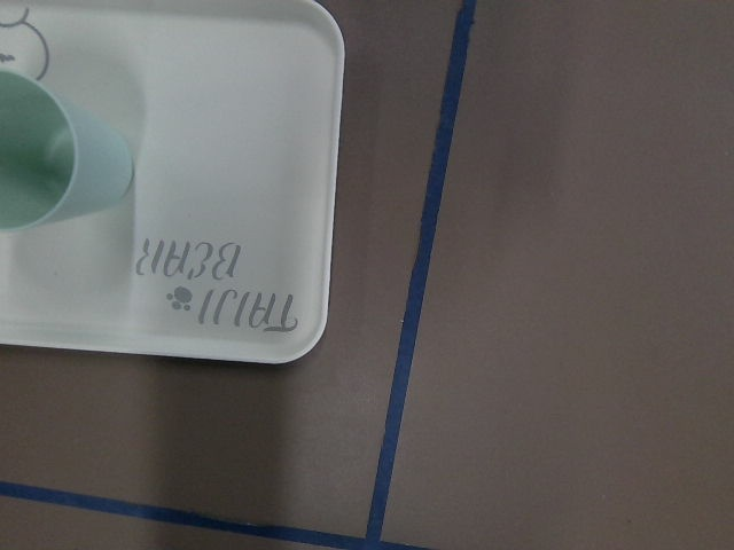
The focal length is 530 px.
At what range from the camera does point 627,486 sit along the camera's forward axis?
1.160ft

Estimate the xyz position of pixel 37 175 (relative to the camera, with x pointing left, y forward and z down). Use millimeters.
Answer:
(202, 322, -59)

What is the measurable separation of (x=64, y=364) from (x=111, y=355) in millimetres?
32

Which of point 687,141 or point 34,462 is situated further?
point 34,462

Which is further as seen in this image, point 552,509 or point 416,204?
point 552,509

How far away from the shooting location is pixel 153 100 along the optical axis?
32.6 centimetres

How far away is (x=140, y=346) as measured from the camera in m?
0.338

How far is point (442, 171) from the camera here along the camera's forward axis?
331 millimetres

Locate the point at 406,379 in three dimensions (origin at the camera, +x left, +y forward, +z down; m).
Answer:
(-0.025, 0.346, 0.070)

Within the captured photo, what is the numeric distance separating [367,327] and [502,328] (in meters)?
0.087

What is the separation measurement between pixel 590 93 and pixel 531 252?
104 millimetres

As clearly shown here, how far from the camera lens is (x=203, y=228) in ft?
1.096

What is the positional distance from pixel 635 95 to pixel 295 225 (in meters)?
0.225

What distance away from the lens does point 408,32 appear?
0.322 meters

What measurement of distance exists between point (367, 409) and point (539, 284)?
13.8cm

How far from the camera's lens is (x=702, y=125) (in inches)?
12.92

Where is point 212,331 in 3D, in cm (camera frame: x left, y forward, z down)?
(10.0, 34.1, 3.8)

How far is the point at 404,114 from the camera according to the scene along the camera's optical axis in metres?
0.327

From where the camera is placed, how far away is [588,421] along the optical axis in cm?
34.9

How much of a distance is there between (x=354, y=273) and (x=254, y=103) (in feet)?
0.399

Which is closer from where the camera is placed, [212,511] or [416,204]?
[416,204]
